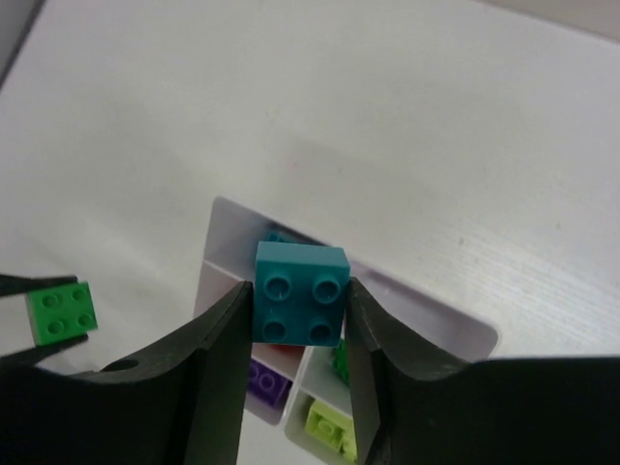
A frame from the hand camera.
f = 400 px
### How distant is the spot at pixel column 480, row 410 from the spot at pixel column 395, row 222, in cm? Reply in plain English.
The actual distance between the spot at pixel column 395, row 222 and the spot at pixel column 480, row 410 is close to 33.2 cm.

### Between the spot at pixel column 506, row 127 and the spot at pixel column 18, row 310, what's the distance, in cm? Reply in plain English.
The Euclidean distance from the spot at pixel column 506, row 127 to the spot at pixel column 18, row 310 measures 56.0 cm.

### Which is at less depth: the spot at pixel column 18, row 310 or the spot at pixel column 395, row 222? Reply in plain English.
In the depth comparison of the spot at pixel column 18, row 310 and the spot at pixel column 395, row 222, the closer one is the spot at pixel column 395, row 222.

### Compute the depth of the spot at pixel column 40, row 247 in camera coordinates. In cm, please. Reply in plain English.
Relative to the camera, the spot at pixel column 40, row 247 sits at a depth of 46.7 cm.

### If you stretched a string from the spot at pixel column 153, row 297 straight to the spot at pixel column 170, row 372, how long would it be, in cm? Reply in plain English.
The Euclidean distance from the spot at pixel column 153, row 297 to the spot at pixel column 170, row 372 measures 38.1 cm.

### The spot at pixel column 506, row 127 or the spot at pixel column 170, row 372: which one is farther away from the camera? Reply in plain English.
From the camera's viewpoint, the farther of the spot at pixel column 506, row 127 and the spot at pixel column 170, row 372 is the spot at pixel column 506, row 127.

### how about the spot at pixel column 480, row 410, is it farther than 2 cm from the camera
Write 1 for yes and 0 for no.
1

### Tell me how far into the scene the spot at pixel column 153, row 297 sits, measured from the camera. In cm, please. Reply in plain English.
The spot at pixel column 153, row 297 has a depth from the camera of 41.7 cm.

